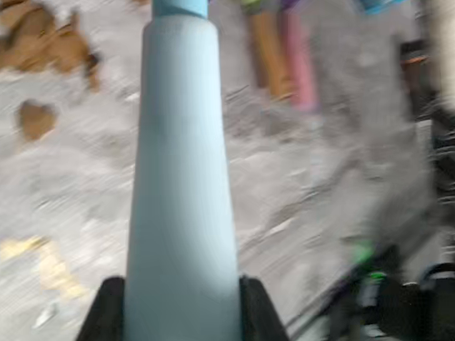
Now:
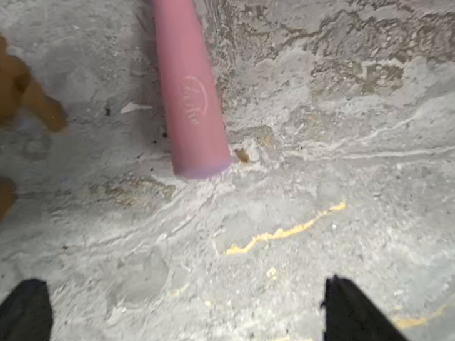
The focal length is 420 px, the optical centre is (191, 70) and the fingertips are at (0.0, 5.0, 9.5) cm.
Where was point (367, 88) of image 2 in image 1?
[238, 135]
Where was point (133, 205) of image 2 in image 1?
[119, 157]
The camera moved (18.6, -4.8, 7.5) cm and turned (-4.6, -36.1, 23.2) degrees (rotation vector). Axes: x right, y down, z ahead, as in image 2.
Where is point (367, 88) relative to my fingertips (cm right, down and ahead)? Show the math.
Same point in image 1: (238, 135)
Lens distortion: small
With the camera's turn undone = (238, 135) rotated by (4.6, 36.1, -23.2) degrees = (591, 18)
Parallax in x = 591 - 367 = 224 px
Pixels from centre = 591 - 191 = 400 px
Depth = (focal length * move right - pixels from centre * move ahead) / parallax = (420 * 18.6 - 400 * 7.5) / 224 = (7812 - 3000) / 224 = 4812 / 224 = 21.5 cm
Right of the camera = (x - centre x) * depth / focal length = (367 - 191) * 21.5 / 420 = 9.0 cm
Down from the camera = (y - centre y) * depth / focal length = (88 - 70) * 21.5 / 420 = 0.9 cm
From the fingertips = (right, down, depth) - fingertips = (9.0, 0.9, 21.5) - (0.0, 5.0, 9.5) = (9.0, -4.1, 12.0) cm
Would closing now pinch that exact spot? no
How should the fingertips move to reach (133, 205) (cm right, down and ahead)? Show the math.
Same point in image 1: (119, 157)
Lens distortion: small
With the camera's turn undone = (119, 157) rotated by (4.6, 36.1, -23.2) degrees = (430, 96)
Parallax in x = 430 - 133 = 297 px
Pixels from centre = 430 - 191 = 239 px
Depth = (focal length * move right - pixels from centre * move ahead) / parallax = (420 * 18.6 - 239 * 7.5) / 297 = (7812 - 1792.5) / 297 = 6019.5 / 297 = 20.3 cm
Right of the camera ≈ -2.8 cm
Down from the camera ≈ 6.1 cm
From the fingertips = (right, down, depth) - fingertips = (-2.8, 6.1, 20.3) - (0.0, 5.0, 9.5) = (-2.8, 1.1, 10.8) cm
Would closing now pinch that exact spot? no
